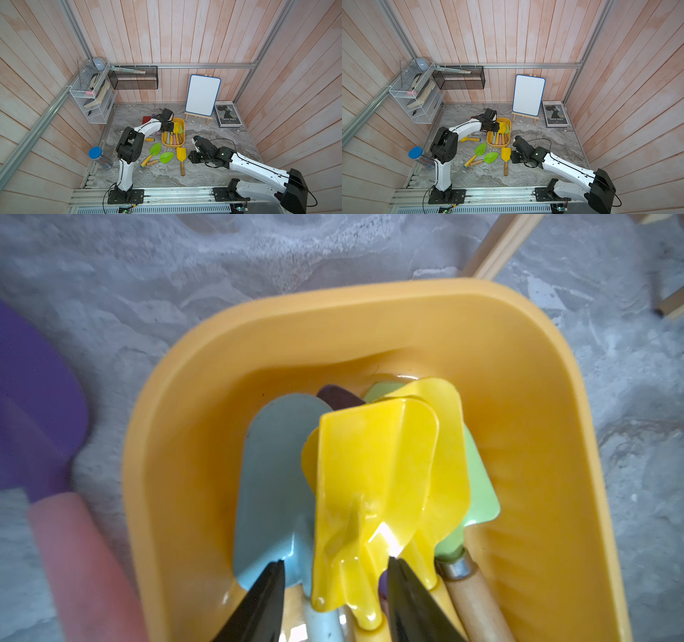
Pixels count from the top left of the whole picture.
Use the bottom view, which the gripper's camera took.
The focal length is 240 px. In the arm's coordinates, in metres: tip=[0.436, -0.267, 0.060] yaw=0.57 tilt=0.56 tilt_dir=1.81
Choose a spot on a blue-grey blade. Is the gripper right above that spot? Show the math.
Blue-grey blade: at (275, 480)
Going straight down, the gripper lands at: (320, 530)
Gap right in the picture ≈ -0.024 m
Gap up in the picture ≈ 0.032 m
Picture right, in the arm's axes = (cos(yaw), sin(yaw)) = (cos(0.57), sin(0.57)) = (0.842, 0.540)
Picture up, in the arm's axes = (-sin(yaw), cos(yaw)) = (-0.540, 0.842)
Move = gap right × picture right + gap up × picture up = -0.024 × (0.842, 0.540) + 0.032 × (-0.540, 0.842) = (-0.037, 0.014) m
New position = tip + move = (0.436, -0.267) + (-0.037, 0.014) = (0.399, -0.253) m
Distance to move = √((-0.037)² + 0.014²) = 0.040 m
Lined up (within 0.02 m)? 0.040 ≥ 0.02, so no
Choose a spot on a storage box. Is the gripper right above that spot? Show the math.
Storage box: at (537, 421)
Going straight down, the gripper lands at: (320, 530)
Gap right in the picture ≈ 0.094 m
Gap up in the picture ≈ 0.055 m
Picture right, in the arm's axes = (cos(yaw), sin(yaw)) = (cos(0.57), sin(0.57)) = (0.842, 0.540)
Picture up, in the arm's axes = (-sin(yaw), cos(yaw)) = (-0.540, 0.842)
Move = gap right × picture right + gap up × picture up = 0.094 × (0.842, 0.540) + 0.055 × (-0.540, 0.842) = (0.049, 0.097) m
New position = tip + move = (0.436, -0.267) + (0.049, 0.097) = (0.485, -0.170) m
Distance to move = √(0.049² + 0.097²) = 0.109 m
Lined up (within 0.02 m)? 0.109 ≥ 0.02, so no
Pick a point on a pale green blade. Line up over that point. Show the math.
Pale green blade: at (481, 495)
Going straight down, the gripper lands at: (320, 530)
Gap right in the picture ≈ 0.088 m
Gap up in the picture ≈ 0.019 m
Picture right, in the arm's axes = (cos(yaw), sin(yaw)) = (cos(0.57), sin(0.57)) = (0.842, 0.540)
Picture up, in the arm's axes = (-sin(yaw), cos(yaw)) = (-0.540, 0.842)
Move = gap right × picture right + gap up × picture up = 0.088 × (0.842, 0.540) + 0.019 × (-0.540, 0.842) = (0.064, 0.064) m
New position = tip + move = (0.436, -0.267) + (0.064, 0.064) = (0.500, -0.203) m
Distance to move = √(0.064² + 0.064²) = 0.091 m
Already lined up (within 0.02 m)? 0.091 ≥ 0.02, so no
